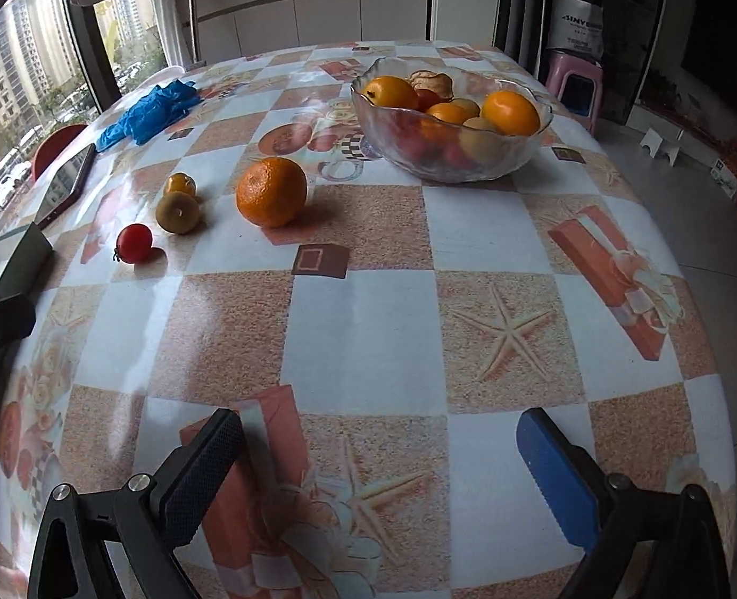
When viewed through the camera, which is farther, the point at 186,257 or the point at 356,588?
the point at 186,257

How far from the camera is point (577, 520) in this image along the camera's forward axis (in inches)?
2.18

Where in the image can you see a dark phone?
(65, 185)

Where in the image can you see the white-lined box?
(11, 254)

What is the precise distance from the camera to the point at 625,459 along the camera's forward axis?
0.092 m

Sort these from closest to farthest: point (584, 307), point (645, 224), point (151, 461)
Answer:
1. point (151, 461)
2. point (584, 307)
3. point (645, 224)

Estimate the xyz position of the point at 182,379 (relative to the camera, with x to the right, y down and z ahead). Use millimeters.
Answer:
(-80, 33, 122)

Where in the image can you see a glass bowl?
[441, 159]

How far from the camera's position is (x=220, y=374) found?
0.404ft

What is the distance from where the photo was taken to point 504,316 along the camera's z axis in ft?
0.439

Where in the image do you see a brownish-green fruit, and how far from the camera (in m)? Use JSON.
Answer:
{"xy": [176, 211], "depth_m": 0.158}

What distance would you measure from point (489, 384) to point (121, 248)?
7.98 inches

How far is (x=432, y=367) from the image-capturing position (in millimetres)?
123

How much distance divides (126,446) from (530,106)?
0.268 m

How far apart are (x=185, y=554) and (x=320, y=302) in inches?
4.79

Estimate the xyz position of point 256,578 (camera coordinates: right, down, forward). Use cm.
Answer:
(-4.1, 9.7, 7.8)

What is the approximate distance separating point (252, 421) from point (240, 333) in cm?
3.9

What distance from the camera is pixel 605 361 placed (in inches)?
4.63

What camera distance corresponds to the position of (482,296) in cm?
14.0

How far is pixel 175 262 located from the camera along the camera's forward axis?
16.0cm

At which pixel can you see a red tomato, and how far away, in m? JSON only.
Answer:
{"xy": [133, 243], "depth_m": 0.151}

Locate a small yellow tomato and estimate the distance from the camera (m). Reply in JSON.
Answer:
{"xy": [180, 183], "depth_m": 0.175}

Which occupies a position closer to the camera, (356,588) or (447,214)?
(356,588)
